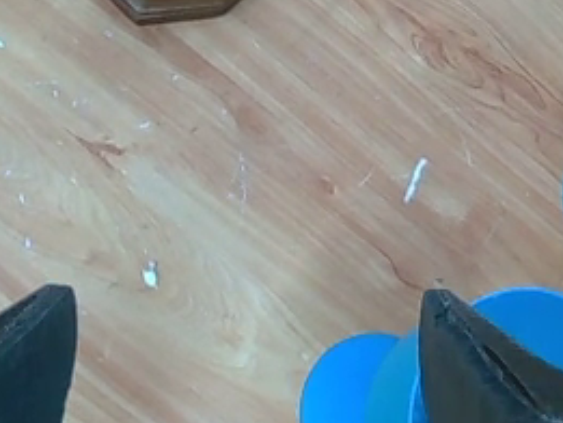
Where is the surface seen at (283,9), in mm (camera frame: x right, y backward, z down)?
(1, -438, -106)

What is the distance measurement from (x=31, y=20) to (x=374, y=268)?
209 mm

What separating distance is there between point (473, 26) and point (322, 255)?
15.6 cm

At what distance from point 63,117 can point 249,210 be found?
100mm

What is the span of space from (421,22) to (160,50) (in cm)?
14.2

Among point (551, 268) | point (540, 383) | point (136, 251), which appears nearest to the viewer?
point (540, 383)

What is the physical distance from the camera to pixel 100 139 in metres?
0.41

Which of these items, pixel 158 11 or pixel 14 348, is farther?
pixel 158 11

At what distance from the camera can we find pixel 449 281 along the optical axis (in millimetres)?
427

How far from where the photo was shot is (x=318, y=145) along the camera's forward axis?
42.7 cm

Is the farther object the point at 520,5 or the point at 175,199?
the point at 520,5

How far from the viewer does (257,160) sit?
41.9 centimetres

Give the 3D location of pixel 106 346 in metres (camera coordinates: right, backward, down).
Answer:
(-0.080, -0.386, 0.062)

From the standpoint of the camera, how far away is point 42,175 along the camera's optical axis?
39.6cm

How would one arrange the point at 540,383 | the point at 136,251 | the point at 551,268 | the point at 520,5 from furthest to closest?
the point at 520,5 → the point at 551,268 → the point at 136,251 → the point at 540,383

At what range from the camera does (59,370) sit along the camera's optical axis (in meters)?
0.14

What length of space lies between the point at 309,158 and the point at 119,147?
0.309 ft

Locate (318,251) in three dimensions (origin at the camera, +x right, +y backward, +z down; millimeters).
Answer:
(18, -416, 20)

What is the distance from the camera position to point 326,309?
1.348ft

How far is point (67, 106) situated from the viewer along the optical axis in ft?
1.33

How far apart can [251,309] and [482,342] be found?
293mm

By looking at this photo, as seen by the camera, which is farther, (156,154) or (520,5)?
(520,5)

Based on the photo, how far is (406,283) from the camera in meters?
0.42
